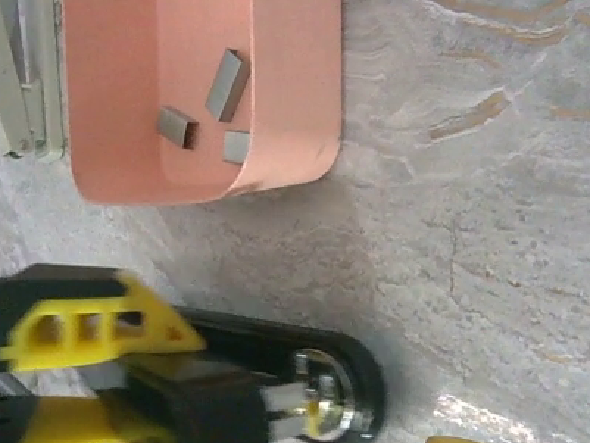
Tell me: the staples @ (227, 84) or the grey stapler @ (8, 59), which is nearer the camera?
That would be the staples.
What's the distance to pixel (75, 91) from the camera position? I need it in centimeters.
25.1 centimeters or so.
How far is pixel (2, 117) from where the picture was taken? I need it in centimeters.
35.0 centimeters or so.
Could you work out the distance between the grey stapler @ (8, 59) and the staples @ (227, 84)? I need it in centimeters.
Around 20.6 centimeters.
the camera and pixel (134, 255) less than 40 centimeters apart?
yes
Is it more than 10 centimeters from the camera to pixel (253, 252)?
yes
